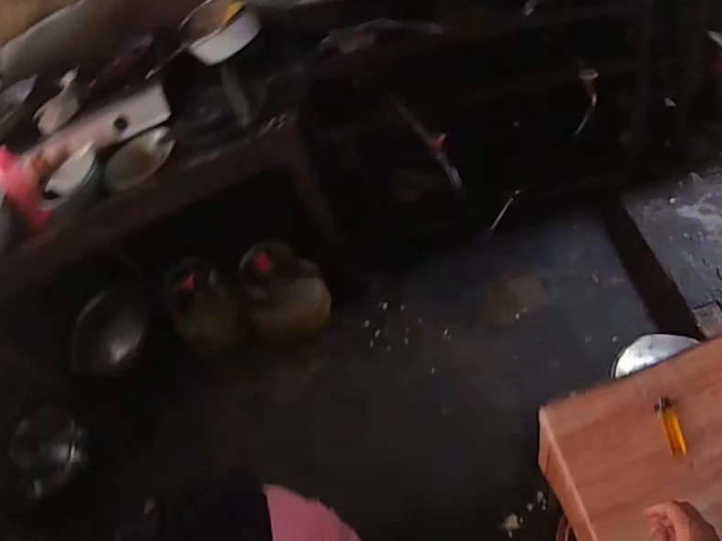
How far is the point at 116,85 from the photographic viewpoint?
1.50m

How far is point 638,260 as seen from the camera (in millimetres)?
1728

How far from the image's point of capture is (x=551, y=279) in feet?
5.89

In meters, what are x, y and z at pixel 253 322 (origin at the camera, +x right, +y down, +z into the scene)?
(-0.343, 0.162, 1.774)

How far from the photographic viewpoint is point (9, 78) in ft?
5.40

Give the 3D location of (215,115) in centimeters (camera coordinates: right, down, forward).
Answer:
(-36.3, -38.3, 132.1)

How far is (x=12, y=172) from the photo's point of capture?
1.29 metres

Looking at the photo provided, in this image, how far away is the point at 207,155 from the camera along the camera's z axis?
1347 millimetres

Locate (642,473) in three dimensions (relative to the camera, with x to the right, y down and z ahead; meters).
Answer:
(0.348, 0.250, 0.602)

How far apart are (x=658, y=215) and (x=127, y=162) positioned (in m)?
1.71

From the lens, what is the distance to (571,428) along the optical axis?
2.190 ft

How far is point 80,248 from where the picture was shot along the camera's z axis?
1683 millimetres

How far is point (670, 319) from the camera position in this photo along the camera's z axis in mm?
1544

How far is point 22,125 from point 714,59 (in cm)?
236.5
